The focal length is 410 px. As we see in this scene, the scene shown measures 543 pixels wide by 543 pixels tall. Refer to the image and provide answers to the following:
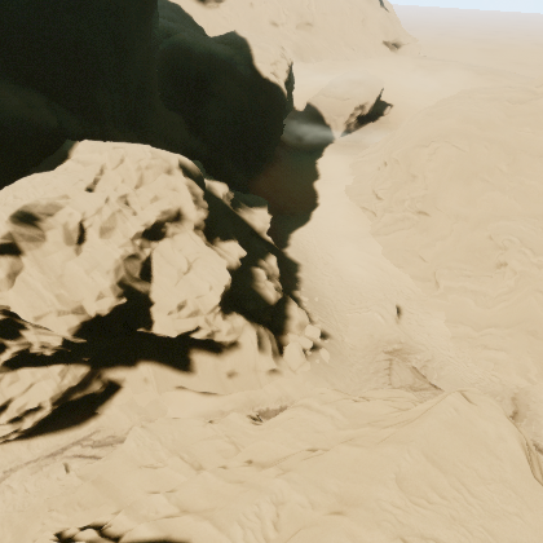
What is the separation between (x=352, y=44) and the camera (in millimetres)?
75006

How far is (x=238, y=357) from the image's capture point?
69.8 feet

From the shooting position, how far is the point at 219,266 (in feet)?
69.3

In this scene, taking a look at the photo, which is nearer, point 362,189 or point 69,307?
point 69,307

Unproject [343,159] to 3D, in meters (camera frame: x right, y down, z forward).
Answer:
(7.84, -12.03, 47.51)

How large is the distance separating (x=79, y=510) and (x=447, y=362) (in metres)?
22.3

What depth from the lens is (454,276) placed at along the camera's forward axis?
30.0m

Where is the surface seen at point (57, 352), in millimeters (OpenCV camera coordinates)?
(-10164, 3883, 19050)

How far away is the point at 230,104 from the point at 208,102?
225cm

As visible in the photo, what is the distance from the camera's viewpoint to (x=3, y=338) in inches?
688

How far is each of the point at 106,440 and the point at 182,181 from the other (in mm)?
14272

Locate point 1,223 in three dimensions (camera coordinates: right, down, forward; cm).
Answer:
(-997, -172, 1531)

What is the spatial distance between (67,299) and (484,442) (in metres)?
14.7

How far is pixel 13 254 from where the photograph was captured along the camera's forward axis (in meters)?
15.6

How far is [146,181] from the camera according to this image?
70.7 feet

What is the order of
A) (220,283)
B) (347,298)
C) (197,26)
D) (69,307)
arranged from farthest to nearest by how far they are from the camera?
(197,26) > (347,298) > (220,283) > (69,307)

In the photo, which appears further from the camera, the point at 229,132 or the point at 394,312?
the point at 229,132

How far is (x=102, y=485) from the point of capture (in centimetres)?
1111

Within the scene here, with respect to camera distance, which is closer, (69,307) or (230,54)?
(69,307)

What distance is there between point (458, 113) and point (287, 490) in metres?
31.9

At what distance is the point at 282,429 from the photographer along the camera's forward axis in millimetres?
10735

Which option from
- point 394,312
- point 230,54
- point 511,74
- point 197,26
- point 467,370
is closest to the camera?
point 467,370

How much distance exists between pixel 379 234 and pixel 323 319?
468 inches
